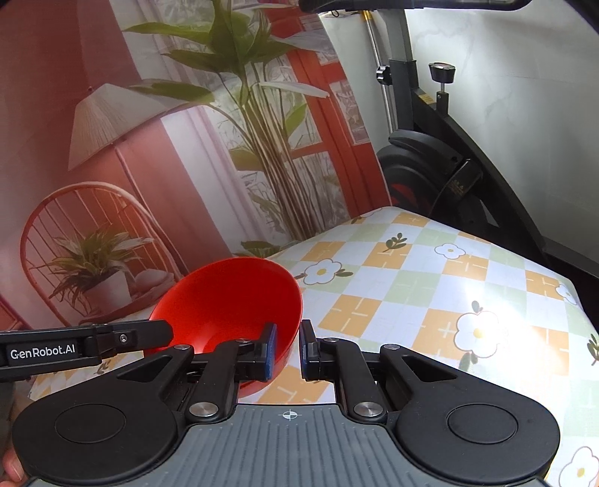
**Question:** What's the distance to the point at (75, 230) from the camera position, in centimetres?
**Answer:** 49.4

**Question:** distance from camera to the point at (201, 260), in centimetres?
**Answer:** 62.5

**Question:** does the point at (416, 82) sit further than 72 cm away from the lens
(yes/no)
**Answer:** no

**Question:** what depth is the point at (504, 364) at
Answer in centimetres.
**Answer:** 17.6

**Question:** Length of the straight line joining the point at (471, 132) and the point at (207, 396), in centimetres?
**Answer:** 91.7

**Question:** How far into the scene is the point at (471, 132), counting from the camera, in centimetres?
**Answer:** 63.6

